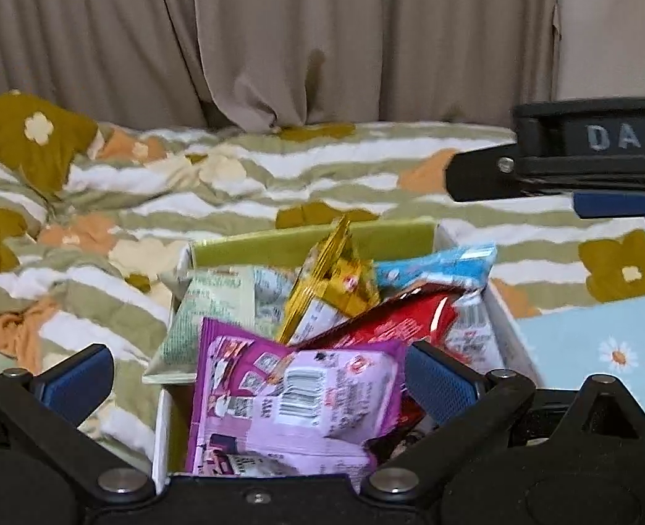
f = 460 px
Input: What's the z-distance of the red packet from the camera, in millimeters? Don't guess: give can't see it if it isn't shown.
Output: roughly 253mm
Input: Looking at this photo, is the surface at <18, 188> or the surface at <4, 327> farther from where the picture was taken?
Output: the surface at <18, 188>
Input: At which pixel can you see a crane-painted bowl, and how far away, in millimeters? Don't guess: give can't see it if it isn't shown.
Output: can't see it
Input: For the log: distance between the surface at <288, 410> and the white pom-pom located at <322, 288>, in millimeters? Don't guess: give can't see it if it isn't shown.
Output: can't see it
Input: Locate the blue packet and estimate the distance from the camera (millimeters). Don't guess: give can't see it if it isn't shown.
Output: <440, 268>, 348mm
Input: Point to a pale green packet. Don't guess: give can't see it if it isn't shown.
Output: <215, 308>
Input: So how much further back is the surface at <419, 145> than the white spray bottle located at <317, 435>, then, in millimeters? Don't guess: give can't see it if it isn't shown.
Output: can't see it
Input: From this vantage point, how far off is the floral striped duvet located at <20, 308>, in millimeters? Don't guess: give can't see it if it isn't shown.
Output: roughly 670mm
